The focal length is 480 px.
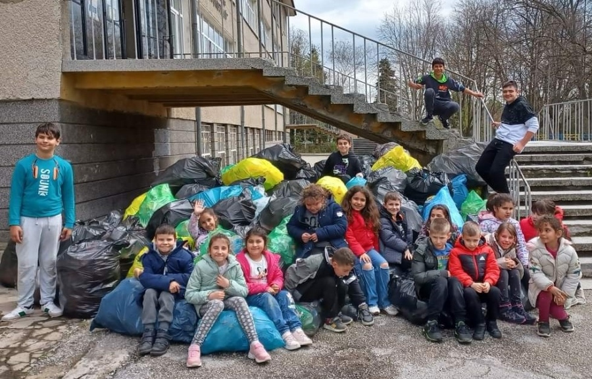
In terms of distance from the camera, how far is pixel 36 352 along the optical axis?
3.34 metres

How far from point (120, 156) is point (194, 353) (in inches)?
190

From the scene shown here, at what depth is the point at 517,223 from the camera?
13.6 ft

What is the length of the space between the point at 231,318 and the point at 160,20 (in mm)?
7396

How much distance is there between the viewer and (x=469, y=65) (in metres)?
20.7

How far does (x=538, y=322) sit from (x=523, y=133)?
237cm

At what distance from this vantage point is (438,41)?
23797mm

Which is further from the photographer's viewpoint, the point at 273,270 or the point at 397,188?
the point at 397,188

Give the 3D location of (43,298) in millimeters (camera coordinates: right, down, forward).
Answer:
(-2140, 924, 4043)

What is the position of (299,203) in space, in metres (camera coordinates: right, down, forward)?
(0.03, 0.13, 4.50)

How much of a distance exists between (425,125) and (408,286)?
3.87 m

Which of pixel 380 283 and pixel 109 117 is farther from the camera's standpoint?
pixel 109 117

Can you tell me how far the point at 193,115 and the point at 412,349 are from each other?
8.42 meters

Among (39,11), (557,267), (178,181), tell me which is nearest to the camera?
(557,267)

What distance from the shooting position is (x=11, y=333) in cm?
363

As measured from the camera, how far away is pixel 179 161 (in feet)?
22.1

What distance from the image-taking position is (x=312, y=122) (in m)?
29.4

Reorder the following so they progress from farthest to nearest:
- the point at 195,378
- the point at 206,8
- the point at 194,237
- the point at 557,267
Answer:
the point at 206,8
the point at 194,237
the point at 557,267
the point at 195,378

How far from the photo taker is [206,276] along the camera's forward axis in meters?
3.38

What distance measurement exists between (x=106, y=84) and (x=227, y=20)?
1071 centimetres

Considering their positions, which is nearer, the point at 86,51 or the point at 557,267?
the point at 557,267

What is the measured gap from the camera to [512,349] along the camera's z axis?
3332 millimetres

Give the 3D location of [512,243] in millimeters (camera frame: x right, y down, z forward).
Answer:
(1776, 442, 3914)
